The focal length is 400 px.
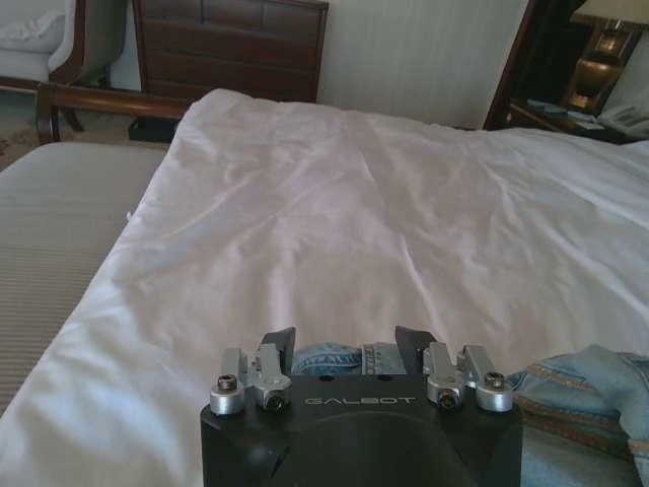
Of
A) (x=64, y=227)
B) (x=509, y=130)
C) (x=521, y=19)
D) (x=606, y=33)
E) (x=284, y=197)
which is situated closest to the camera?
(x=284, y=197)

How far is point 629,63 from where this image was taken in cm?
220.5

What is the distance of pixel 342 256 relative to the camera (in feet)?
2.01

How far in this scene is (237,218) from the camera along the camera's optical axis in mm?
665

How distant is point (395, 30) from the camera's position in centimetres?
311.8

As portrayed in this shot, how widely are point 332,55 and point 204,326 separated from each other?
3160mm

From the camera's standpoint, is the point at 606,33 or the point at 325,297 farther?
the point at 606,33

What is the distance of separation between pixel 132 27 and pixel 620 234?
3197 mm

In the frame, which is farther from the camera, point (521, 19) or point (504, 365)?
point (521, 19)

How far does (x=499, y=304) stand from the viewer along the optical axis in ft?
1.88

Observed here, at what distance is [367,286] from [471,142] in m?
0.99

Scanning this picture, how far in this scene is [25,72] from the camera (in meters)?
2.28

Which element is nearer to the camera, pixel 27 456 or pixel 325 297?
pixel 27 456

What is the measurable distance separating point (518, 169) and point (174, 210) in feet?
3.24

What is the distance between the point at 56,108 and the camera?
124.9 cm

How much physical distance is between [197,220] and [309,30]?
2366mm

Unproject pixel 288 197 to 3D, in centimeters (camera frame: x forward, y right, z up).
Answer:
(76.0, -7.2, 9.7)

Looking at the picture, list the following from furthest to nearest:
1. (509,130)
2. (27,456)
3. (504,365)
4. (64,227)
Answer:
(509,130), (64,227), (504,365), (27,456)

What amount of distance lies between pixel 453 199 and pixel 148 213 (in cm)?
61.6

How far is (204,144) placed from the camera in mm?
893

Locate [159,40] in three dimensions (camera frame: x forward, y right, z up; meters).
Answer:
(2.494, -1.049, 1.309)

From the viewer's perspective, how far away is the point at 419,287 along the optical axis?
0.57m

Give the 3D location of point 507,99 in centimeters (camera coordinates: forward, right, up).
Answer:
(336.9, 153.2, 125.7)
